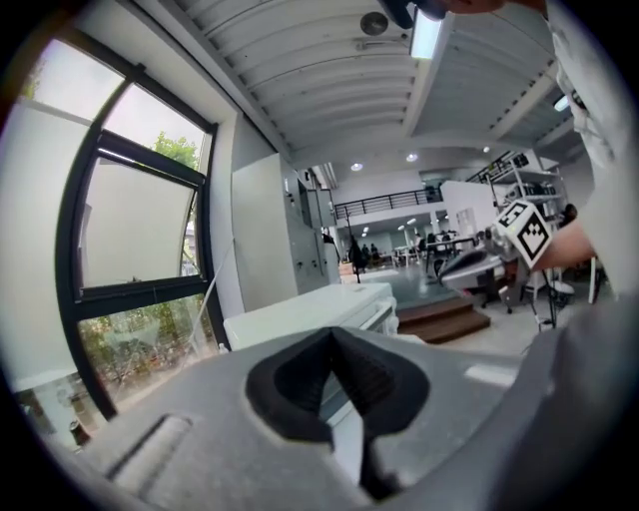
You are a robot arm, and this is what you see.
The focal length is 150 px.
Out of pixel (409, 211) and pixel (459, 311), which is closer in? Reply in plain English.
In the comparison between pixel (409, 211) and pixel (459, 311), the closer to the camera is pixel (459, 311).

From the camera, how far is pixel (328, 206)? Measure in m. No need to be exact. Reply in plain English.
Measured from the camera, pixel (328, 206) is 1.5 m away.

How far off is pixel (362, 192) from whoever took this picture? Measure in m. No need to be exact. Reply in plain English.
The depth at pixel (362, 192) is 5.9 m.

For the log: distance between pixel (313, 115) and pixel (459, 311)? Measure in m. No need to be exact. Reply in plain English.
Pixel (313, 115) and pixel (459, 311) sit about 3.0 m from each other.

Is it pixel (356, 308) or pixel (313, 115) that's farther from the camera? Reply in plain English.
Ranking pixel (356, 308) and pixel (313, 115) by depth, the farther comes out as pixel (313, 115).

